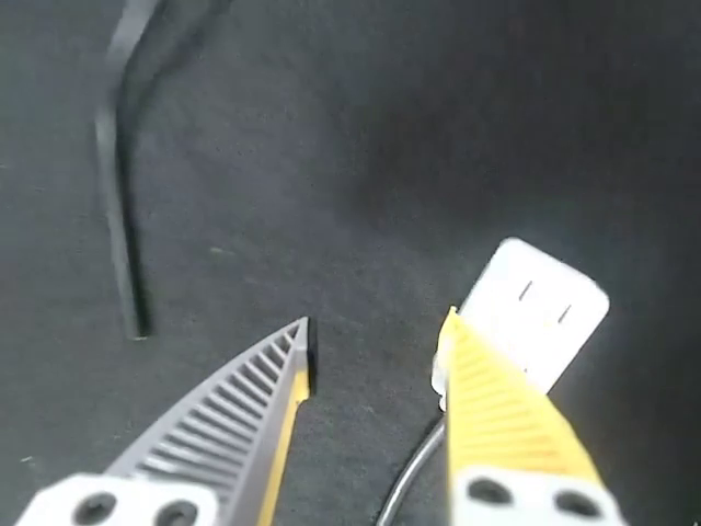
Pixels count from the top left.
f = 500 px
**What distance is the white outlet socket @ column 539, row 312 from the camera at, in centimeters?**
I'd estimate 14.1 centimeters.

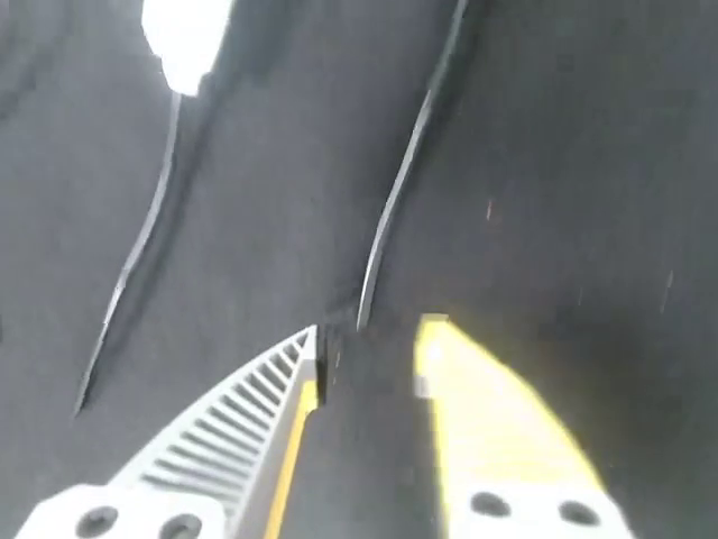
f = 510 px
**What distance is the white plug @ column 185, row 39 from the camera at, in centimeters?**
I'd estimate 14.9 centimeters.

